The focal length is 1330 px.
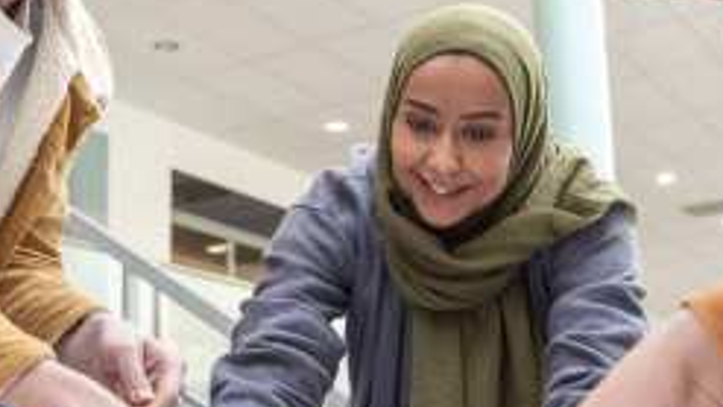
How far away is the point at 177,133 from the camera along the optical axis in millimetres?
7345

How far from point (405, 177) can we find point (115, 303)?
337cm

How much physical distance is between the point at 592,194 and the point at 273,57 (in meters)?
4.73

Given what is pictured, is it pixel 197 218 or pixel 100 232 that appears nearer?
pixel 100 232

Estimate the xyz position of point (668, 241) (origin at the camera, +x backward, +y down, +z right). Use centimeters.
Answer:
(-1020, 29, 236)

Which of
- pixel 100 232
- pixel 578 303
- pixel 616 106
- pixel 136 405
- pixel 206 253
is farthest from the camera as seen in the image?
pixel 206 253

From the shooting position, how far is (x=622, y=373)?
72 centimetres

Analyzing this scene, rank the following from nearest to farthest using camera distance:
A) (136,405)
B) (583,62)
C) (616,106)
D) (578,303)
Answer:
(136,405) → (578,303) → (583,62) → (616,106)

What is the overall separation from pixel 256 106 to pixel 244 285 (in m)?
1.17

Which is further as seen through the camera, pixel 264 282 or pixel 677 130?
pixel 677 130

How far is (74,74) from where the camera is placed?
142cm

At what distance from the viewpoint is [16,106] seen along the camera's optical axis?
1373mm

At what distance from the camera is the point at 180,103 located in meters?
6.93

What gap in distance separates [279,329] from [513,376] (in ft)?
0.97

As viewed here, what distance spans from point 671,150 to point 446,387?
6.59 metres

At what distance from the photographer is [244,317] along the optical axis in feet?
5.38

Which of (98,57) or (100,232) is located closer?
(98,57)

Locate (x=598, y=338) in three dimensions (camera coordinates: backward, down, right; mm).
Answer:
(-1479, 151, 265)

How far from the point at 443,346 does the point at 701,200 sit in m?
7.83

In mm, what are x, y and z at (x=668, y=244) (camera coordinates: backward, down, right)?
(-10284, 319, 2378)

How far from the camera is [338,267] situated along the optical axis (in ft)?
5.58

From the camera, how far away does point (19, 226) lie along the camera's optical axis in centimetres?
140

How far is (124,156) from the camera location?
23.0 feet
